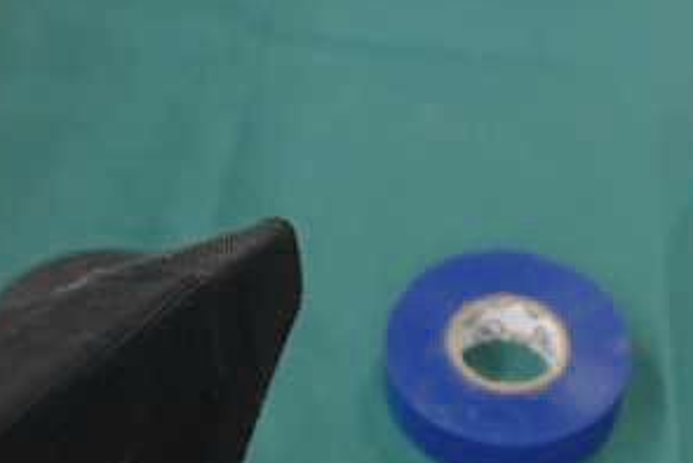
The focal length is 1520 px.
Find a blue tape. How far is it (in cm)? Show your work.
Position in the image: (525, 431)
Edges: (386, 365), (630, 365)
Apparent span = 630 - 386 = 244 px
Physical span ≈ 7.0 cm
Distance = focal length × physical span / apparent span = 1520 × 7.0 / 244 = 43.6 cm
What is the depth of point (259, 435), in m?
0.43
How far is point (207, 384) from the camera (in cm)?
12.8
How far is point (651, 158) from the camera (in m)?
0.53
